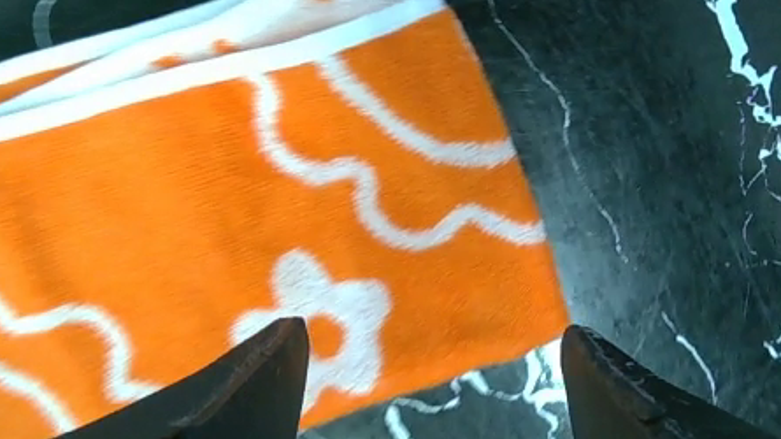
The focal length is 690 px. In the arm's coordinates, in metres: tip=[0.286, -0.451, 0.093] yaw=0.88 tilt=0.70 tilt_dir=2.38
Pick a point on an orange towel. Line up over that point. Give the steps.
Orange towel: pixel (111, 204)
Where the gripper would land: (424, 284)
Offset right in the picture: about -0.094 m
Offset up in the picture: about 0.024 m
Picture right, in the arm's axes = (cos(yaw), sin(yaw)) = (cos(0.88), sin(0.88)) = (0.637, 0.771)
Picture up, in the arm's axes = (-sin(yaw), cos(yaw)) = (-0.771, 0.637)
Move = offset right * picture right + offset up * picture up = -0.094 * (0.637, 0.771) + 0.024 * (-0.771, 0.637) = (-0.078, -0.057) m
Target = tip + move = (0.286, -0.451) + (-0.078, -0.057) = (0.208, -0.508) m
Distance to move = sqrt((-0.078)^2 + (-0.057)^2) = 0.097 m
Lined up already (within 0.02 m)? 0.097 >= 0.02, so no
